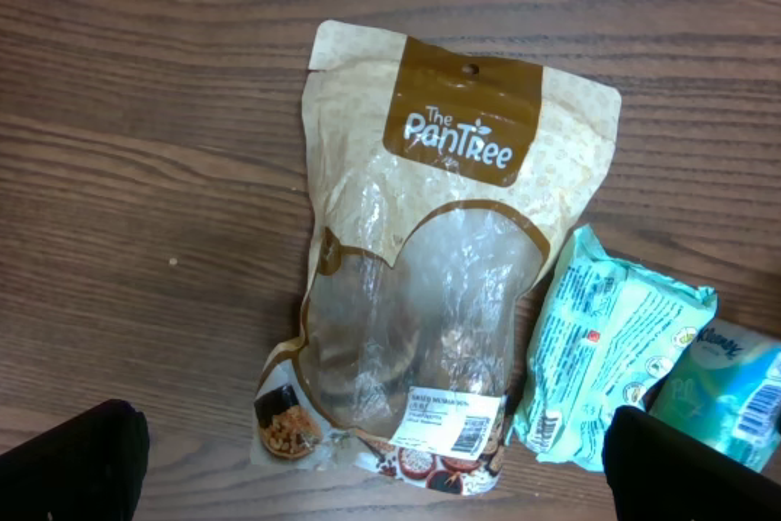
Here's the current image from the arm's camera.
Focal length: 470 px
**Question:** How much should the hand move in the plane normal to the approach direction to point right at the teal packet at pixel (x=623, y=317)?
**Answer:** 12.2 cm right; 5.1 cm down

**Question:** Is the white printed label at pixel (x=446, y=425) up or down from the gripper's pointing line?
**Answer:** down

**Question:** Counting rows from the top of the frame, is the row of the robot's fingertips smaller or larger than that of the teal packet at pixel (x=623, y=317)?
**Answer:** larger

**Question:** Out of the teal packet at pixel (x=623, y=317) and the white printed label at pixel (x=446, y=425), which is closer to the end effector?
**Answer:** white printed label

